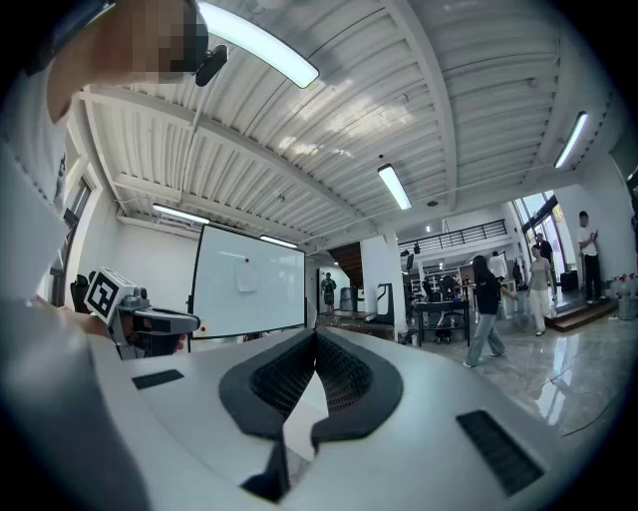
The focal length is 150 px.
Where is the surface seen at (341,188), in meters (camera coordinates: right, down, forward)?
(0.445, -1.131, 2.474)

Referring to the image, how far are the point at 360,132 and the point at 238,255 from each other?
1.875m

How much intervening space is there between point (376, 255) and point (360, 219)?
1818 millimetres

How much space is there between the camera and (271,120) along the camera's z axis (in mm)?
1274

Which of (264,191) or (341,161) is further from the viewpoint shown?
(264,191)

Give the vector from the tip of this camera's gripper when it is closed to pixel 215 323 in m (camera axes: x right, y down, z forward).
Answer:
(-0.777, 0.502, 0.882)

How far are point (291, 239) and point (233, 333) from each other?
3.786 metres

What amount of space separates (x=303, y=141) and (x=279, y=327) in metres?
2.145

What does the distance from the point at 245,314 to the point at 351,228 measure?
357.7 cm

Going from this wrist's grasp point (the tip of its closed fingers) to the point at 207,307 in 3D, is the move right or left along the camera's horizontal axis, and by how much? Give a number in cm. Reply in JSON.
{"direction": "left", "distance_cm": 82.1}

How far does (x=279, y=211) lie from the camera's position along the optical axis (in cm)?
316.8

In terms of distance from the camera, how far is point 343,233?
4516 millimetres

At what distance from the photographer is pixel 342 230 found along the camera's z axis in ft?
14.086

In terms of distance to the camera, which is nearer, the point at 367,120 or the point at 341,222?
the point at 367,120

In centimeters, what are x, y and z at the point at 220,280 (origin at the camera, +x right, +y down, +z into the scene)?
(-77.4, 22.7, 109.7)

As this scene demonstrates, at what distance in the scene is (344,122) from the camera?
131.8 cm

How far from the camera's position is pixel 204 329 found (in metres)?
0.910

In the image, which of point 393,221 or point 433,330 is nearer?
point 433,330

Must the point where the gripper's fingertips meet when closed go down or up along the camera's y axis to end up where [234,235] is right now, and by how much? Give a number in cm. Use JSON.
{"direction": "up", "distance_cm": 21.8}

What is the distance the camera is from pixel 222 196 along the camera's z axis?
8.160 ft

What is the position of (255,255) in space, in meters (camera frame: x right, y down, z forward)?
(-0.582, 0.028, 1.396)

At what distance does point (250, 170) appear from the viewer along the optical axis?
77.72 inches

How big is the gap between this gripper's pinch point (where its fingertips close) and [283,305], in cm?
155.9

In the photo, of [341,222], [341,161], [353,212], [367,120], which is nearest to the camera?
[367,120]

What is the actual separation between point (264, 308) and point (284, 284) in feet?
1.127

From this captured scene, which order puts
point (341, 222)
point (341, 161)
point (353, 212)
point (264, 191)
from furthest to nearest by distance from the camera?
point (341, 222) > point (353, 212) > point (264, 191) > point (341, 161)

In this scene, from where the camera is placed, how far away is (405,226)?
3.333m
